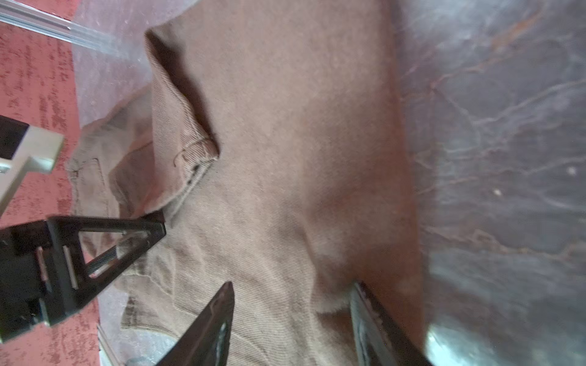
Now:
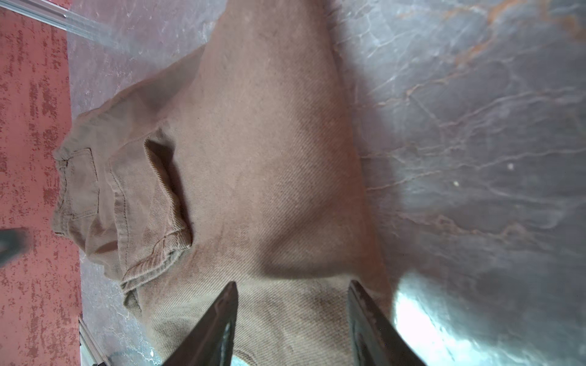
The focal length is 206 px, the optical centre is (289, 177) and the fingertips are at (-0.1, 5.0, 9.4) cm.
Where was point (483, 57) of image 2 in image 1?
[530, 35]
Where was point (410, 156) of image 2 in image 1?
[437, 161]
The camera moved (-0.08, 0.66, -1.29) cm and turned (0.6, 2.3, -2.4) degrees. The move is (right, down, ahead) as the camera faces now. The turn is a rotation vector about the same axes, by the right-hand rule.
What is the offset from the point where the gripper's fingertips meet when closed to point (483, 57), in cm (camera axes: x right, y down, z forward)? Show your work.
Match in image 1: (530, 35)
Lens distortion: small
With the camera's turn undone = (530, 35) rotated by (-0.6, -2.3, 2.4) degrees = (515, 54)
Parallax in x = 515 − 483 = 32 px
Pixels from centre = 515 − 289 = 226 px
Depth = (focal length × move right − pixels from centre × move ahead) / parallax = (206 × (-0.08) − 226 × (-1.29)) / 32 = (-16.48 − (-291.54)) / 32 = 275.06 / 32 = 8.6 cm
Right of the camera ≈ 8.1 cm
Down from the camera ≈ -4.7 cm
Offset = (right, down, depth) − fingertips = (8.1, -4.7, 8.6) − (-0.1, 5.0, 9.4) = (8.2, -9.7, -0.8) cm
Is that point where the fingertips would close? no
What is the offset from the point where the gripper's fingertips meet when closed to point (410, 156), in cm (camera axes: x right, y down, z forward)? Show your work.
Match in image 1: (437, 161)
Lens distortion: small
With the camera's turn undone = (437, 161) rotated by (-0.6, -2.3, 2.4) degrees = (425, 169)
Parallax in x = 425 − 410 = 15 px
Pixels from centre = 425 − 289 = 136 px
Depth = (focal length × move right − pixels from centre × move ahead) / parallax = (206 × (-0.08) − 136 × (-1.29)) / 15 = (-16.48 − (-175.44)) / 15 = 158.96 / 15 = 10.6 cm
Right of the camera = (x − centre x) × depth / focal length = (410 − 289) × 10.6 / 206 = 6.2 cm
Down from the camera = (y − centre y) × depth / focal length = (156 − 177) × 10.6 / 206 = -1.1 cm
Offset = (right, down, depth) − fingertips = (6.2, -1.1, 10.6) − (-0.1, 5.0, 9.4) = (6.3, -6.1, 1.2) cm
Is that point where the fingertips would close? no
